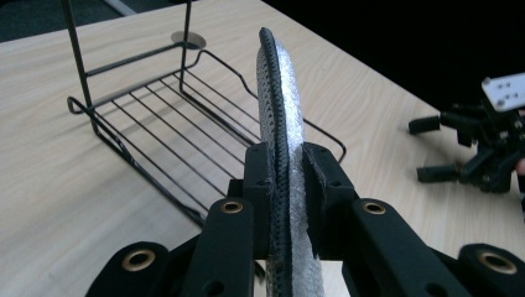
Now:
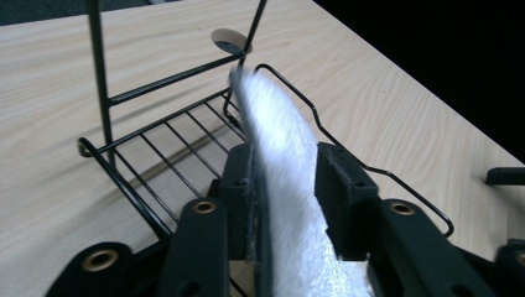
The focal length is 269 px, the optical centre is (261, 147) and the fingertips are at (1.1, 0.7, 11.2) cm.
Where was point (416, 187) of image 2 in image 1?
[344, 138]
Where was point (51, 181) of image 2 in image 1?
[53, 139]
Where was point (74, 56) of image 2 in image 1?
[62, 59]
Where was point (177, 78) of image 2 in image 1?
[135, 59]
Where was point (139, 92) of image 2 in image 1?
[107, 68]
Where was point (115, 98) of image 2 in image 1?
[90, 72]
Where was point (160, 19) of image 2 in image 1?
[128, 27]
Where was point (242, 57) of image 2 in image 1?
[183, 45]
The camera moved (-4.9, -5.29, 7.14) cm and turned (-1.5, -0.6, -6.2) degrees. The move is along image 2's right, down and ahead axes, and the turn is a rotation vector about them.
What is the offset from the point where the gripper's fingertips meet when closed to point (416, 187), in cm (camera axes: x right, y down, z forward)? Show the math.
Same point in image 1: (344, 138)
Lens distortion: small
With the camera's turn undone = (344, 138) rotated by (1.5, 0.6, 6.2) degrees = (348, 140)
Shift in x = 348 − 416 = -68 px
Pixels from centre = 348 − 261 = 87 px
Depth = (focal length × move right − pixels from centre × move ahead) / shift = (269 × (-4.9) − 87 × 7.14) / (-68) = (-1318.1 − 621.18) / (-68) = -1939.28 / (-68) = 28.5 cm
Right of the camera ≈ 16.6 cm
Down from the camera ≈ 4.2 cm
From the fingertips = (right, down, depth) − fingertips = (16.6, 4.2, 28.5) − (1.1, 0.7, 11.2) = (15.5, 3.5, 17.3) cm
Between the fingers? no
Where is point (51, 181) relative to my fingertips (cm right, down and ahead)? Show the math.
Same point in image 1: (53, 139)
Lens distortion: small
With the camera's turn undone = (53, 139) rotated by (1.5, 0.6, 6.2) degrees = (59, 110)
Shift in y = 110 − 181 = -71 px
Pixels from centre = 110 − 147 = -37 px
Depth = (focal length × move down − pixels from centre × move ahead) / shift = (269 × (-5.29) − (-37) × 7.14) / (-71) = (-1423.01 − (-264.18)) / (-71) = -1158.83 / (-71) = 16.3 cm
Right of the camera ≈ -12.9 cm
Down from the camera ≈ 2.0 cm
From the fingertips = (right, down, depth) − fingertips = (-12.9, 2.0, 16.3) − (1.1, 0.7, 11.2) = (-14.0, 1.3, 5.1) cm
Between the fingers? no
